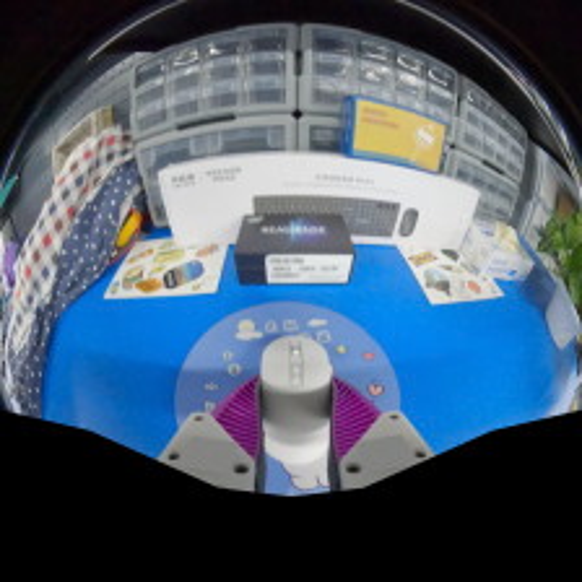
Which is closer to where the photo was taken from, pixel column 216, row 383 or pixel column 287, row 424?
Pixel column 287, row 424 is closer to the camera.

What's the depth to pixel column 154, row 315?
About 25.3cm from the camera.

i need the depth for pixel column 458, row 206
The depth is 28.9cm.

Give me the range from the camera to pixel column 126, row 183.
Maybe 29.2cm.

Work out how far pixel column 162, row 414 is from the camera's viewpoint.
About 17.0cm from the camera.

Work out how far pixel column 139, row 219 is from the camera's viewpoint.
Looks like 35.3cm.

what's the real distance pixel column 139, row 219 to pixel column 287, row 424
Around 43.3cm, point to point.

